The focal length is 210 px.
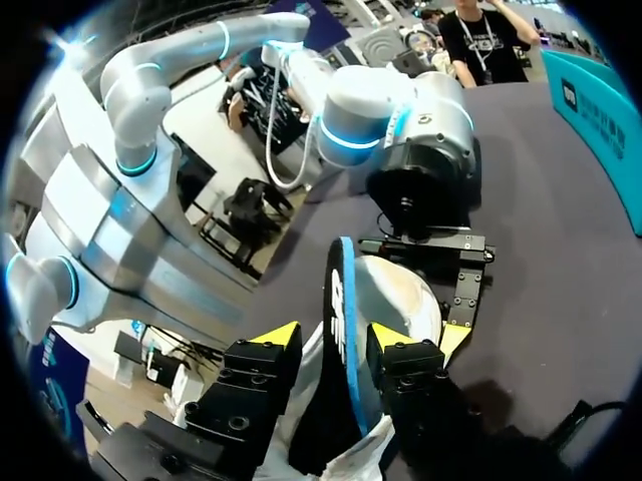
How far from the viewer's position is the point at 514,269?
154 mm

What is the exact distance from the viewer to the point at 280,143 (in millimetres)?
1276

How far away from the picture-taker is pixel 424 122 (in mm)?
183

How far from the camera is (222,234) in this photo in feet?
8.228

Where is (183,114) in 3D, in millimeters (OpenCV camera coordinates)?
(-2129, -1849, 1944)

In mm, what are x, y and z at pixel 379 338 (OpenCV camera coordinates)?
(22, 44, 94)

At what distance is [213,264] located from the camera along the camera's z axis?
645mm

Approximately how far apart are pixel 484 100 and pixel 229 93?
4.928 feet

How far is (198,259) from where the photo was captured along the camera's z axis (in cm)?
59.2

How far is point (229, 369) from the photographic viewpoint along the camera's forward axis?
0.229 feet

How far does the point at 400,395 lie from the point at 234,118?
65.30 inches

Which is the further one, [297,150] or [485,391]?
[297,150]

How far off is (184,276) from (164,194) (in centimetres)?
24.8

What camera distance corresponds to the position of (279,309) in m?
0.327

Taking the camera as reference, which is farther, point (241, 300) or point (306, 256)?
point (241, 300)

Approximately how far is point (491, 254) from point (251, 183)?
2.404 m

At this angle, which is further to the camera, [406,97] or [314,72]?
[314,72]

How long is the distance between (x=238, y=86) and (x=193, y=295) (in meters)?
1.285

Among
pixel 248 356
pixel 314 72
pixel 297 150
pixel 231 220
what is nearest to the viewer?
pixel 248 356

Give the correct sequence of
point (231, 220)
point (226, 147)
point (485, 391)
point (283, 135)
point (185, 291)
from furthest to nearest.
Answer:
point (226, 147), point (231, 220), point (283, 135), point (185, 291), point (485, 391)

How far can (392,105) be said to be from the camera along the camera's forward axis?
0.212 metres

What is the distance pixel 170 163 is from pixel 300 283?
499mm

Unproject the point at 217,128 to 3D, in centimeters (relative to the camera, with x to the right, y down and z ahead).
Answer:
(-168.9, -169.0, 234.1)
